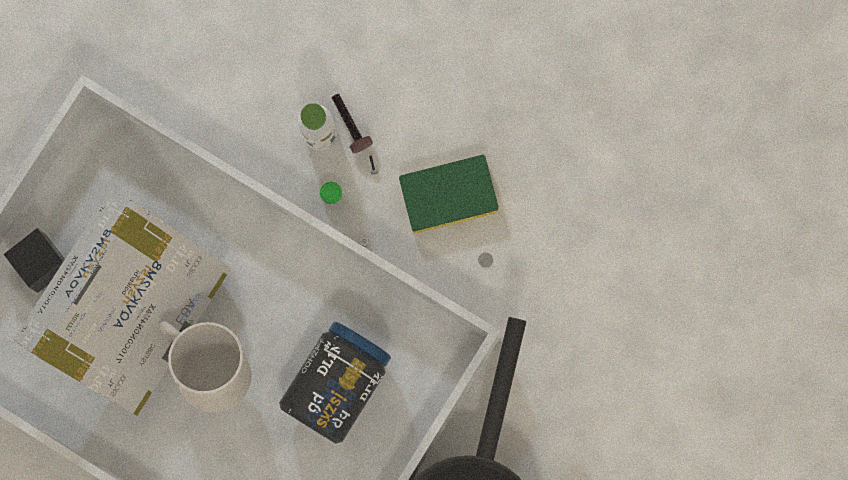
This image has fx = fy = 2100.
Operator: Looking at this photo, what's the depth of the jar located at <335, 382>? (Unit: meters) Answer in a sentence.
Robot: In this image, the depth of the jar located at <335, 382> is roughly 2.48 m.
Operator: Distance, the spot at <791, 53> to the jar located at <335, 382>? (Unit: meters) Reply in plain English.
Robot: Straight-line distance, the spot at <791, 53> to the jar located at <335, 382>: 0.70 m.
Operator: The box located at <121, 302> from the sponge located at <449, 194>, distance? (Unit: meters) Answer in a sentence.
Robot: The straight-line distance between the box located at <121, 302> and the sponge located at <449, 194> is 0.42 m.
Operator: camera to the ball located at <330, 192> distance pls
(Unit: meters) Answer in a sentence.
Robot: The z-distance from the camera to the ball located at <330, 192> is 2.58 m.
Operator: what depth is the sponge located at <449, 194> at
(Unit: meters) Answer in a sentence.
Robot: In camera coordinates, the sponge located at <449, 194> has a depth of 2.58 m.
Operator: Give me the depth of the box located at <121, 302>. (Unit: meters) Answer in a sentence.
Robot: From the look of it, the box located at <121, 302> is 2.47 m from the camera.
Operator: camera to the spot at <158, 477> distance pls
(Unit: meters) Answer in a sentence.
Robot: The spot at <158, 477> has a depth from the camera of 2.56 m.
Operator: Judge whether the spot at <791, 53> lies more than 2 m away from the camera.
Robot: Yes
